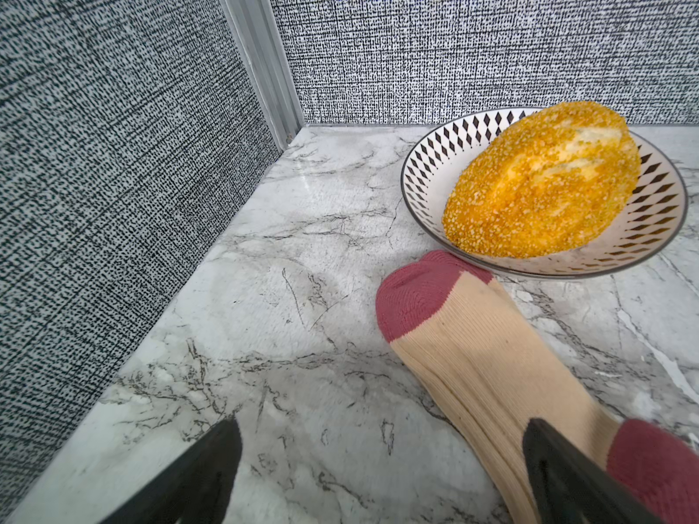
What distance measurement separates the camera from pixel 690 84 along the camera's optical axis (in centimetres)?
29.1

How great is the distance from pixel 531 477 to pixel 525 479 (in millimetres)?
71

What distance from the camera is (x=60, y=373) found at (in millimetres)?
243

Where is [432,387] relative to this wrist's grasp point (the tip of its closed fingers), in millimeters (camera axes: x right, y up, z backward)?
(39, -16, -70)

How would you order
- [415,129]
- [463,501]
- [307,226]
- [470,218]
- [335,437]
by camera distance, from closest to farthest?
[463,501]
[335,437]
[470,218]
[307,226]
[415,129]

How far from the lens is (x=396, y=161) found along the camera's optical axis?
33.0 centimetres

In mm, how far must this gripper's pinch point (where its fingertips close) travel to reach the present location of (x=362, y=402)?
89

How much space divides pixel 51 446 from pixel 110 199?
0.183 m

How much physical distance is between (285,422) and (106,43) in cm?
31.9

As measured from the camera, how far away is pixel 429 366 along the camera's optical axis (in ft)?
0.540

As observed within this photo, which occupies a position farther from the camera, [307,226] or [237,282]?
[307,226]

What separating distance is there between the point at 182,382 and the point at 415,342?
0.161 metres

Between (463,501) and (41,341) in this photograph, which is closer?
(463,501)

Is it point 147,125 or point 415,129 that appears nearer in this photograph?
point 147,125

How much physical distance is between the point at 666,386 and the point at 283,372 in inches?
8.95

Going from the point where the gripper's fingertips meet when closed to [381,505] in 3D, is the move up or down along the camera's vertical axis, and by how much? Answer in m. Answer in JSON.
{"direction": "down", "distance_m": 0.064}

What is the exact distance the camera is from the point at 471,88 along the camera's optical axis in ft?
1.220

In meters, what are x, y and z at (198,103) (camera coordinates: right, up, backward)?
(-0.166, 0.166, -0.347)

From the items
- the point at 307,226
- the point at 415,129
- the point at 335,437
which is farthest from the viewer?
the point at 415,129

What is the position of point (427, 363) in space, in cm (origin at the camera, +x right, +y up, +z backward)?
(4.6, -5.5, -16.5)

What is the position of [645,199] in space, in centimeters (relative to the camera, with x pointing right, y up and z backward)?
(22.5, 4.5, -20.4)

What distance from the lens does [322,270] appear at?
249mm

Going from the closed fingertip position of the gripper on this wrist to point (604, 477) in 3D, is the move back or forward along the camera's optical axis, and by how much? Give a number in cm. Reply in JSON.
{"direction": "back", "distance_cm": 3.6}

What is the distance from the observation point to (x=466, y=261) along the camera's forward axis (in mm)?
200

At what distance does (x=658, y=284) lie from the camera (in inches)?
7.26

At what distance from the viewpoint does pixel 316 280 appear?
244mm

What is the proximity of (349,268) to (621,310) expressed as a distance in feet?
0.631
